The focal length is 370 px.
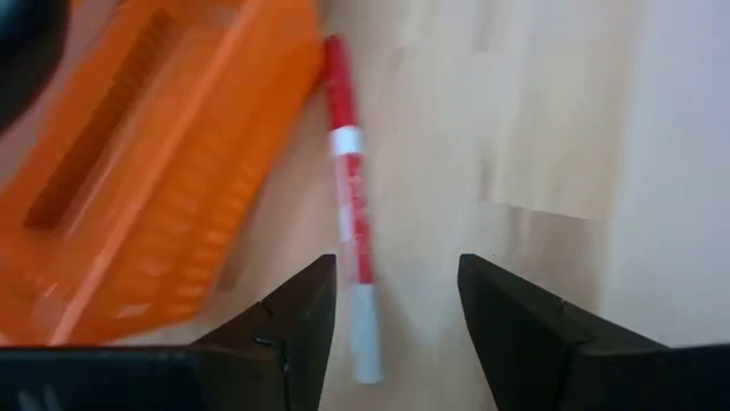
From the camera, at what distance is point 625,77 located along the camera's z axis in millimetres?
127

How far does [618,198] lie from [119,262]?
14.7cm

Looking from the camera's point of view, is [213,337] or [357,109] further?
[357,109]

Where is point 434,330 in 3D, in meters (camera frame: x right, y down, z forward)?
(0.022, 0.039, 0.119)

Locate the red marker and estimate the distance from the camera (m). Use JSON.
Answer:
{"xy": [347, 247], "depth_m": 0.129}

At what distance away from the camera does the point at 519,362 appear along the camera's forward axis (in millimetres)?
74

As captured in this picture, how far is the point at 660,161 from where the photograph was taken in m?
0.116

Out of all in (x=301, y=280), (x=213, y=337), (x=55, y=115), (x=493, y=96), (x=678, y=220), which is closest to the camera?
(x=213, y=337)

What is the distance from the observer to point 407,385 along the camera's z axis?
11.6 cm

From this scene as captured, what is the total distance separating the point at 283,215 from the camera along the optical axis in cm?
14.8

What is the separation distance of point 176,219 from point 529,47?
14.0cm

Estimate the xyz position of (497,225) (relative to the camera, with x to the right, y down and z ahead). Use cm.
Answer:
(4.4, 0.6, 12.4)

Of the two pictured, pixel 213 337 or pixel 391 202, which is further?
pixel 391 202

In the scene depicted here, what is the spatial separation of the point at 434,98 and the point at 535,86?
0.037m

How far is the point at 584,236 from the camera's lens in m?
0.115

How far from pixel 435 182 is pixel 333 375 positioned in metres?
0.076

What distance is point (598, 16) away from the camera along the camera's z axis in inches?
5.38

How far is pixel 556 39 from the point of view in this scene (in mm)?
139

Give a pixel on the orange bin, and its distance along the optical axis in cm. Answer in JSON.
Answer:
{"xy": [149, 171], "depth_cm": 9.7}
